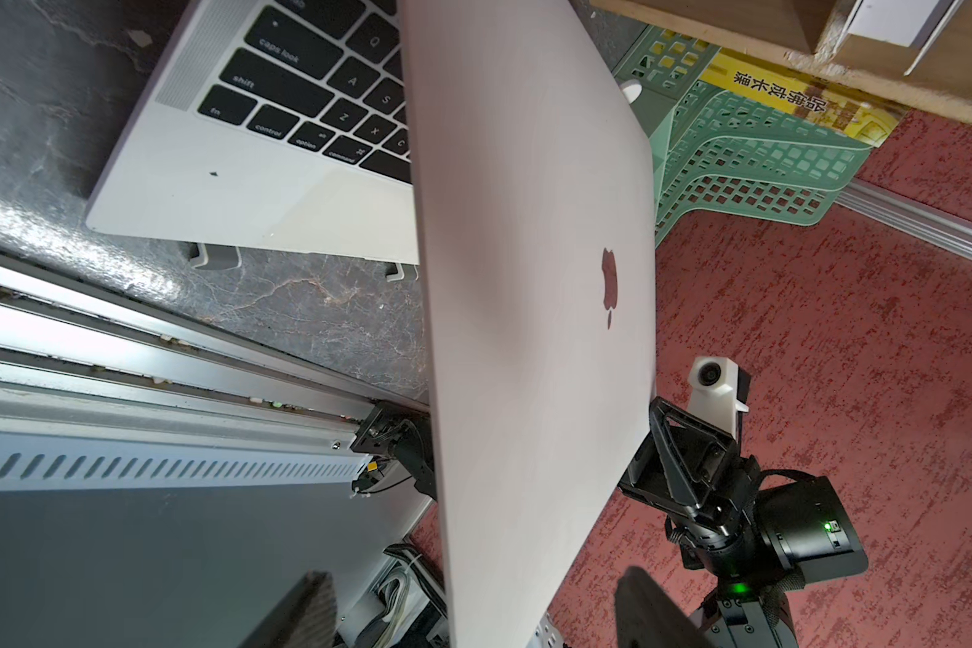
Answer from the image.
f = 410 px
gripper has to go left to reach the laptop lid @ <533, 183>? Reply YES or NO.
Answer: NO
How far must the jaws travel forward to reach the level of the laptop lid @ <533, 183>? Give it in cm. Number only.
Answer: 8.2
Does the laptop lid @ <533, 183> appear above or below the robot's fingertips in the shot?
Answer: above
